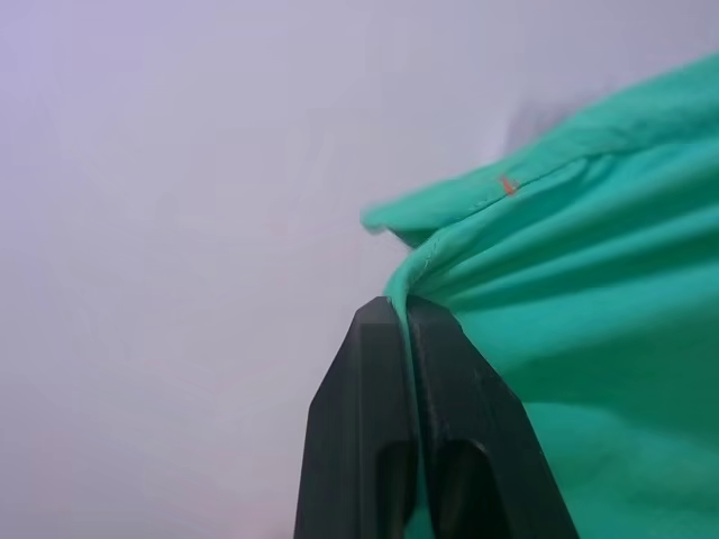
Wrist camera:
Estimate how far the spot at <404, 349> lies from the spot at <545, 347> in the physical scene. 4.0 cm
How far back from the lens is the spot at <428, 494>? 6.7 cm
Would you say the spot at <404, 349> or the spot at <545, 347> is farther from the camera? the spot at <545, 347>
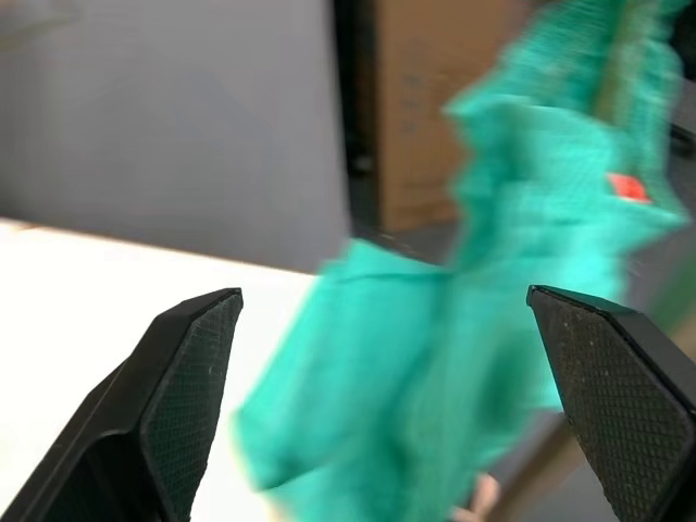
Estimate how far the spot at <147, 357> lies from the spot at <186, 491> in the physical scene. 2.4 cm
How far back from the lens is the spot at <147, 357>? 7.0 cm
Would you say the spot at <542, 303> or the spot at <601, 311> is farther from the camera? the spot at <542, 303>
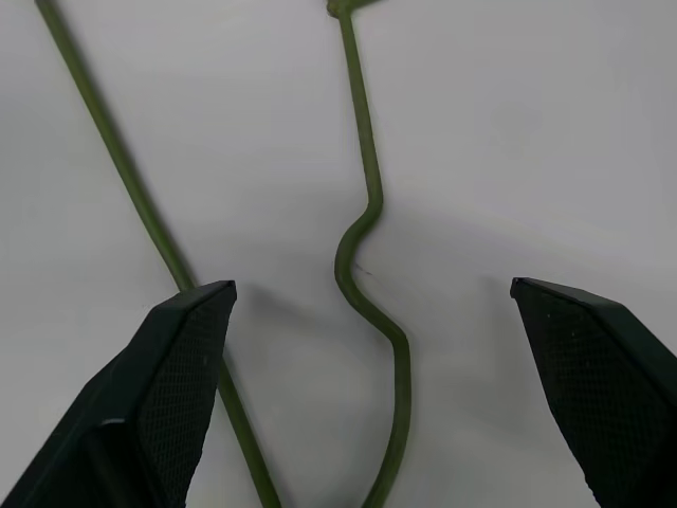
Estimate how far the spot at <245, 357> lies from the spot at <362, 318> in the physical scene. 3.2 cm
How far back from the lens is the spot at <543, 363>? 8.7 cm
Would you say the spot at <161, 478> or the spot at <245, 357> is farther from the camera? the spot at <245, 357>
